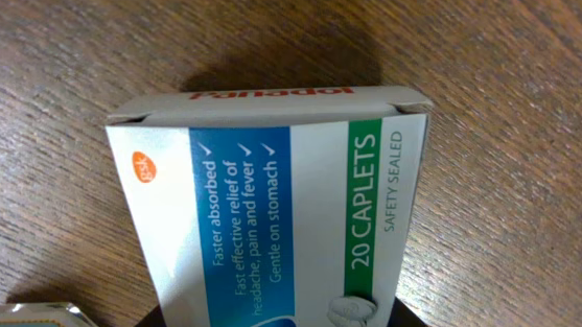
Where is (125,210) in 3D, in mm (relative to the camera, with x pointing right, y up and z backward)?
(-43, -12, -87)

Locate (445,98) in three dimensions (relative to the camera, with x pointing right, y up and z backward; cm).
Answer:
(3.5, 1.5, -7.7)

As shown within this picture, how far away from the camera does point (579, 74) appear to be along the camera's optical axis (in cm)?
7.6

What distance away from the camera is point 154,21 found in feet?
0.231

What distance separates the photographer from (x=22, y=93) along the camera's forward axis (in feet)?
0.247

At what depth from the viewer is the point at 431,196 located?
86 millimetres

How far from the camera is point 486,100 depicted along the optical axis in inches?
3.06

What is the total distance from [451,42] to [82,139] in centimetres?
8.7

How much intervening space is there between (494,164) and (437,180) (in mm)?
14

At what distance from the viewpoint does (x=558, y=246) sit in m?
0.093

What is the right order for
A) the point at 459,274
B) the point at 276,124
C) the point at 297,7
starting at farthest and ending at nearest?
the point at 459,274
the point at 297,7
the point at 276,124

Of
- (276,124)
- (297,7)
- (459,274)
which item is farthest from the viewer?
(459,274)

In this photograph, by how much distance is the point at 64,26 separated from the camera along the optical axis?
0.070m

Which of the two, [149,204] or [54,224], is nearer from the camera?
[149,204]

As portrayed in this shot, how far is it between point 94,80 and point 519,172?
0.103 meters

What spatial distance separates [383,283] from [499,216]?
1.86 inches

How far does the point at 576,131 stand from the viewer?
3.17 inches

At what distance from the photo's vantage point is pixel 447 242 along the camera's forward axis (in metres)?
0.092

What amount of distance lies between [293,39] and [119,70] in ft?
0.126

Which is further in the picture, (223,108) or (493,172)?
(493,172)

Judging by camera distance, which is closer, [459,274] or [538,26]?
[538,26]

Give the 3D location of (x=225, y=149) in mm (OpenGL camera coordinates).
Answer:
(-10, 2, -50)

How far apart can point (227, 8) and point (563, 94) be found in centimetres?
7.7
